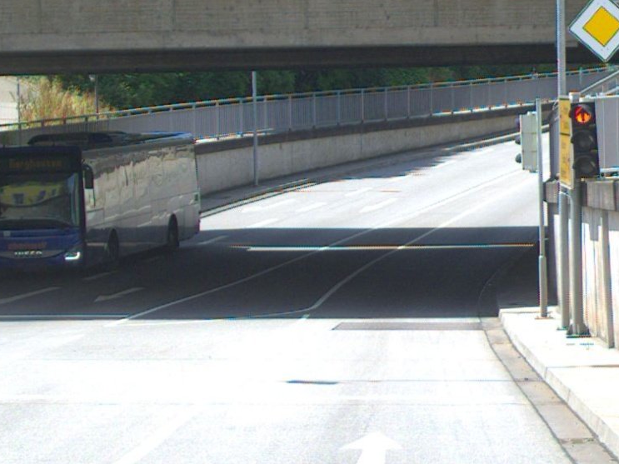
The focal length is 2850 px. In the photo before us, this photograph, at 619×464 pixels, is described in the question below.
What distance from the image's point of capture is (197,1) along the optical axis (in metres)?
54.1

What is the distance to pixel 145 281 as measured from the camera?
61.8 m

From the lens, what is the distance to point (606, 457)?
20512 millimetres

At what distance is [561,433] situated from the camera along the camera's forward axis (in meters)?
23.0

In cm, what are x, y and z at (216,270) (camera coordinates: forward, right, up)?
(6518, -212, -87)

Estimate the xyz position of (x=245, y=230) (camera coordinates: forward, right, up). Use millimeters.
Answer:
(79735, -1785, 44)

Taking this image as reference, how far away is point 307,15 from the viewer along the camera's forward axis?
54.4 metres

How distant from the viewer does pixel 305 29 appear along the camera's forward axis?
54.4 meters

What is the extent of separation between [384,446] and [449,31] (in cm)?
3351

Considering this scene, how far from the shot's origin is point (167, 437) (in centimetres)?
2289

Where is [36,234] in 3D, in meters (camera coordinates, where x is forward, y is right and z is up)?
(64.45, -6.13, -0.06)

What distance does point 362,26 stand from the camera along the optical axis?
5450 centimetres

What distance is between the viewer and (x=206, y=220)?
7310 centimetres
